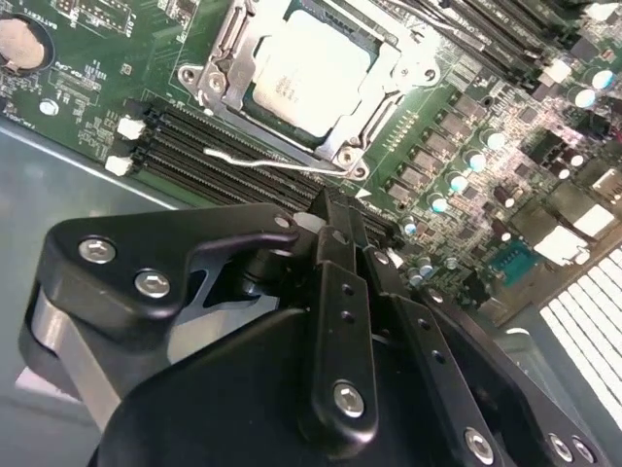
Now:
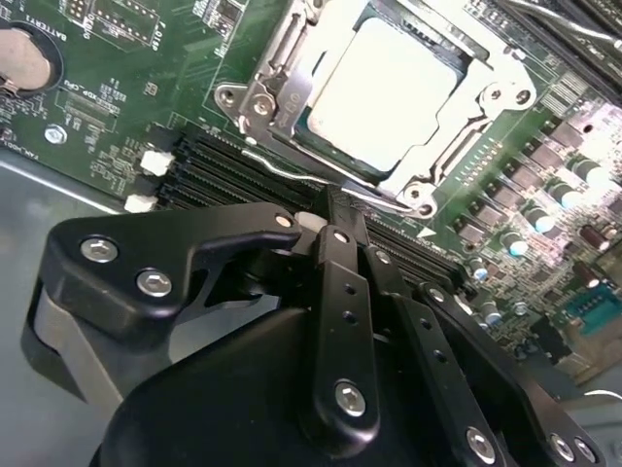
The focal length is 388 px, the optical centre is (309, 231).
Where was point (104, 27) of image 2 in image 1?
[87, 18]
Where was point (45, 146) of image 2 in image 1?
[40, 117]
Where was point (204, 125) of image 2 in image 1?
[171, 100]
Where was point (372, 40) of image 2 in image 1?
[300, 27]
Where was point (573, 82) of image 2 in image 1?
[470, 62]
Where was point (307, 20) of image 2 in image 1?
[247, 12]
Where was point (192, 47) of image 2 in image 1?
[158, 34]
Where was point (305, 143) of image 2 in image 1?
[253, 114]
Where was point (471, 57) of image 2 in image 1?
[382, 42]
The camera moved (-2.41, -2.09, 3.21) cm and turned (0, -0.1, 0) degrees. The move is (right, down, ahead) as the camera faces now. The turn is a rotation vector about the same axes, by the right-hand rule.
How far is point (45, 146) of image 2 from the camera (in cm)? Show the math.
In image 1: (40, 117)
Lens distortion: small
Corrected for the turn = (40, 117) rotated by (0, 0.1, 0) degrees = (41, 117)
Parallax in y = 117 - 146 = -29 px
Pixels from centre = 117 - 231 = -114 px
Depth = (focal length × move down - pixels from centre × move ahead) / parallax = (388 × (-2.09) - (-114) × 3.21) / (-29) = (-810.92 - (-365.94)) / (-29) = -444.98 / (-29) = 15.3 cm
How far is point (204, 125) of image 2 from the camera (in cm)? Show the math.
In image 1: (171, 100)
Lens distortion: small
Corrected for the turn = (171, 100) rotated by (0, 0.1, 0) degrees = (172, 100)
Parallax in x = 172 - 204 = -32 px
Pixels from centre = 172 - 309 = -137 px
Depth = (focal length × move right - pixels from centre × move ahead) / parallax = (388 × (-2.41) - (-137) × 3.21) / (-32) = (-935.08 - (-439.77)) / (-32) = -495.31 / (-32) = 15.5 cm
